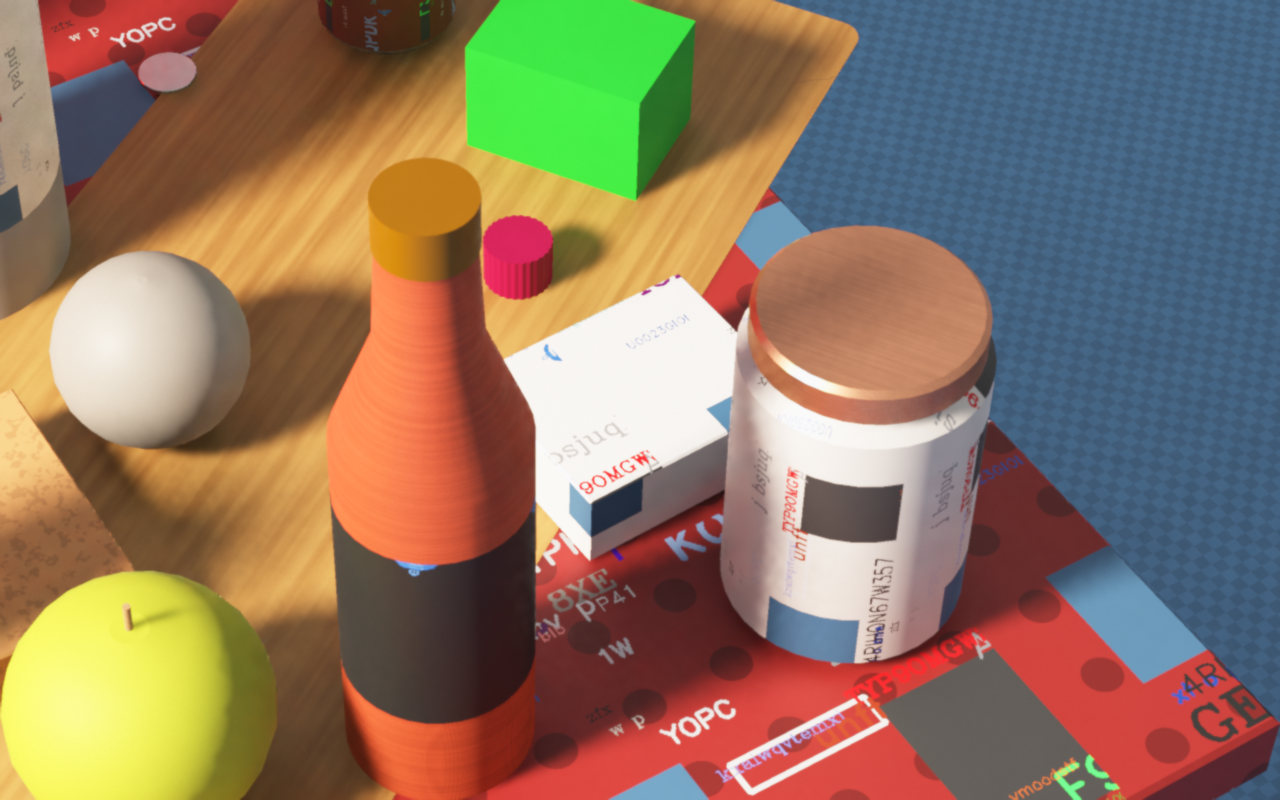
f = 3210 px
- How much further from the camera does point (689, 260) appear to be than point (411, 298)? Round it. Don't use digits.
- twelve inches
- Okay, the ball at (150, 350) versus the coin at (167, 73): which one's closer to the camera?
- the ball
- Under 83 inches from the camera, the cap at (517, 257)?
- yes
- What's the depth to the box at (630, 414)? Round it. Don't use digits.
- forty-two inches
- Please estimate how far the box at (630, 414) lies from the coin at (167, 73). Round it. Don't use digits.
- ten inches
- What's the distance to point (579, 347) from the camera position? Round it. Don't use digits.
- forty-three inches
- I'd like the distance from the camera to point (707, 447). Round it. Don't use digits.
- forty-two inches
- please estimate depth for point (53, 270)
Round it. Don't use digits.
- forty-five inches
